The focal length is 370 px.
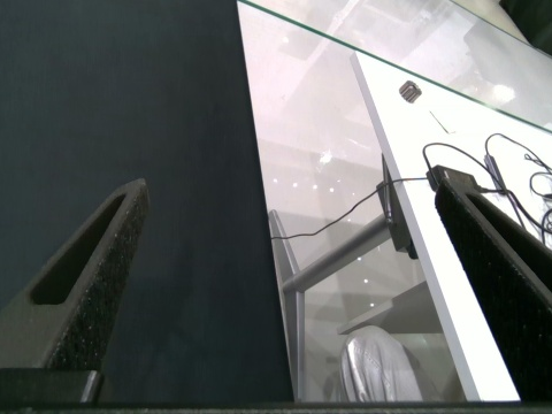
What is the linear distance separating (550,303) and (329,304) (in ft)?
4.789

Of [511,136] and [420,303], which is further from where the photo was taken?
[511,136]

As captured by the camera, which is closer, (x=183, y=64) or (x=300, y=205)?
(x=183, y=64)

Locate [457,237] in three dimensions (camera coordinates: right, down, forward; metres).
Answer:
(0.055, 0.009, 0.115)

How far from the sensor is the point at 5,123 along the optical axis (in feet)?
1.325

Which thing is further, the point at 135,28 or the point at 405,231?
the point at 405,231

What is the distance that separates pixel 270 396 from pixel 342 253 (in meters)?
0.582

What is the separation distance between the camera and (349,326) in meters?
1.002

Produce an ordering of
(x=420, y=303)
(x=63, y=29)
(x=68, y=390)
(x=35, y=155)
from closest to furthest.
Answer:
1. (x=68, y=390)
2. (x=35, y=155)
3. (x=63, y=29)
4. (x=420, y=303)

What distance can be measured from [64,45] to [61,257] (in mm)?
533

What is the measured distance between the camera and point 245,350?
41.4 centimetres

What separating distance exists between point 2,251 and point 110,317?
0.330 metres

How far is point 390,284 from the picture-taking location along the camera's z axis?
1.710 meters

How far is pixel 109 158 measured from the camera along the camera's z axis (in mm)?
447

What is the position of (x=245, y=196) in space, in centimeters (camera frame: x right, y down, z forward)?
(-4.3, -1.5, 52.2)

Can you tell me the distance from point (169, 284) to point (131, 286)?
0.041 meters

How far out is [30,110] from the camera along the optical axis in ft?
1.396

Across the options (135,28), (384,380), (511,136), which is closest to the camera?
(135,28)

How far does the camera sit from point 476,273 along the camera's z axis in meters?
0.104

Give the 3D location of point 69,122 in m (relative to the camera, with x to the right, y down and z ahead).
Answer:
(-0.253, -0.103, 0.443)

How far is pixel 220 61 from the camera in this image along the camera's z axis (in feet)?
2.106

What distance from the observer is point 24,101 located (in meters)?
0.427

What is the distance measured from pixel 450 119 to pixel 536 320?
103.0cm
